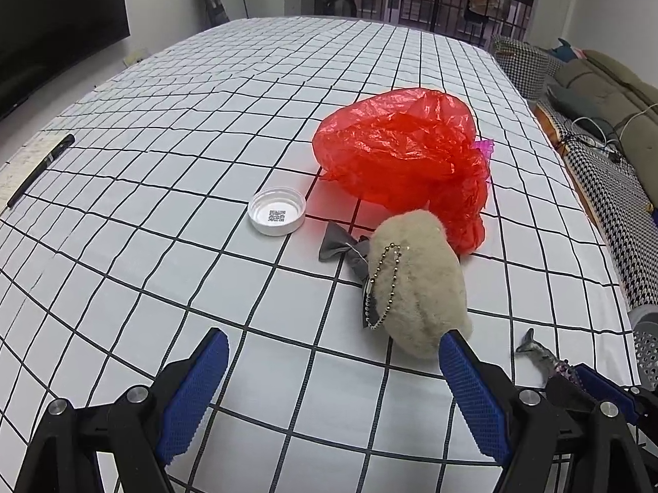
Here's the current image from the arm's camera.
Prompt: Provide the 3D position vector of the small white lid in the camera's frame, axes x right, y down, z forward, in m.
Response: (-0.042, -0.028, 0.219)

